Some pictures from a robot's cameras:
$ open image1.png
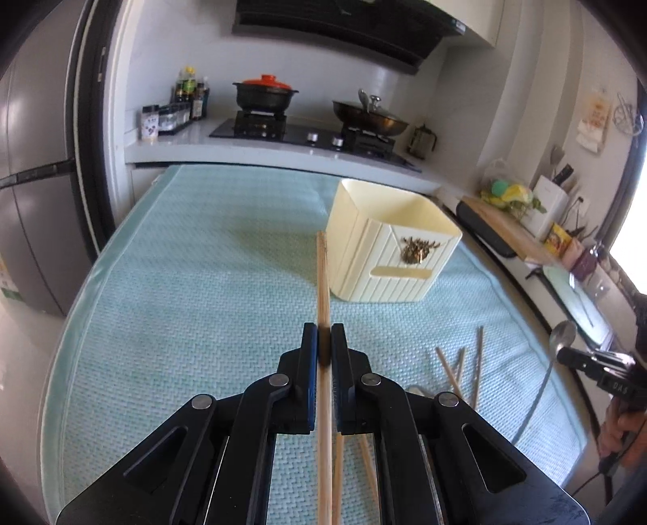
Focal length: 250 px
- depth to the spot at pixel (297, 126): 1009 mm
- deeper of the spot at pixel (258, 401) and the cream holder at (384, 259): the cream holder at (384, 259)
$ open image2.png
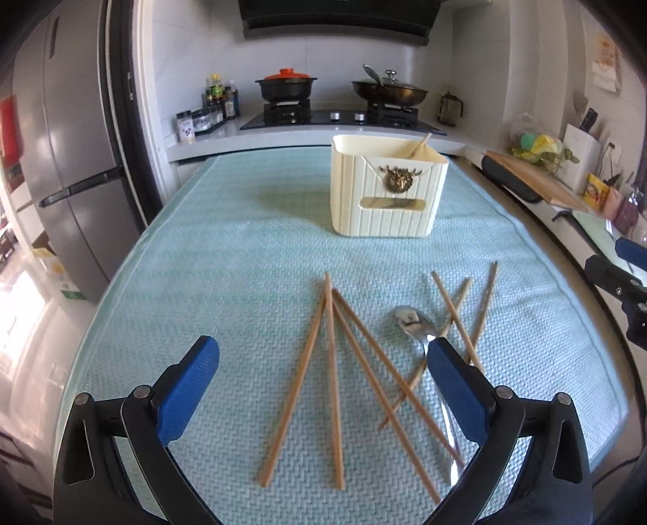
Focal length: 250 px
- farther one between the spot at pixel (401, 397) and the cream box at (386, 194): the cream box at (386, 194)
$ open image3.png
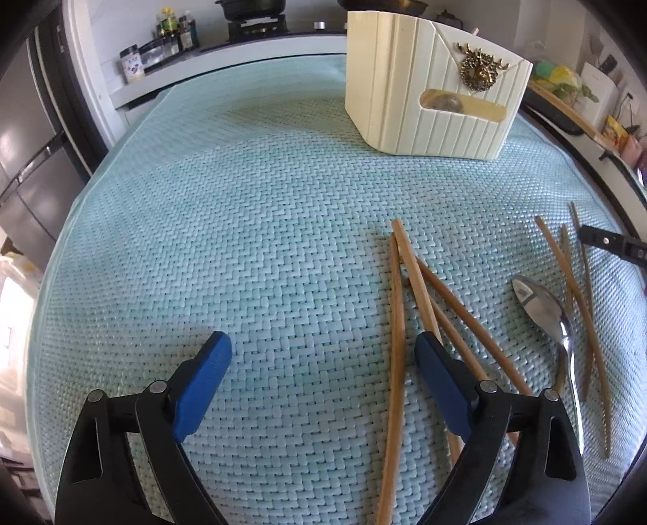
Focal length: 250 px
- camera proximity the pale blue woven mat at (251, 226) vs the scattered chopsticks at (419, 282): the scattered chopsticks
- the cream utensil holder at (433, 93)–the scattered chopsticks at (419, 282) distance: 148 mm
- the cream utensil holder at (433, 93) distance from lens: 144 mm
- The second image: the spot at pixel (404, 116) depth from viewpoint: 842 mm
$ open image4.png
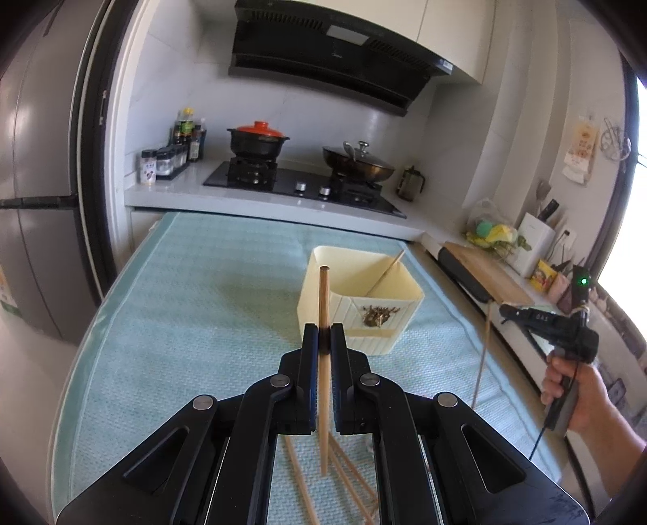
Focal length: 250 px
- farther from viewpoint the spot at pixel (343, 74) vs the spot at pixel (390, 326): the spot at pixel (343, 74)
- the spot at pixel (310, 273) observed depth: 380 mm
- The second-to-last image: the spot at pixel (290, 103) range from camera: 266 mm
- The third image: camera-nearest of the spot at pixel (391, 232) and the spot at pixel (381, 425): the spot at pixel (381, 425)
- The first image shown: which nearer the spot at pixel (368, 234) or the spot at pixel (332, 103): the spot at pixel (368, 234)
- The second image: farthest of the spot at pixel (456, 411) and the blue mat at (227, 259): the blue mat at (227, 259)
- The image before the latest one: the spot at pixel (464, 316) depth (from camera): 117 mm
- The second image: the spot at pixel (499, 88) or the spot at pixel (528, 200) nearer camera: the spot at pixel (528, 200)
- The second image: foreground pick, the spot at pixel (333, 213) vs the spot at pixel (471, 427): the spot at pixel (471, 427)
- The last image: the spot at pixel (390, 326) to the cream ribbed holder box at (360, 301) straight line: 81 mm
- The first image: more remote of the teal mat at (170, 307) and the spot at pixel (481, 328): the spot at pixel (481, 328)
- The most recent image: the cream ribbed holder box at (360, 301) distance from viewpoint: 313 mm
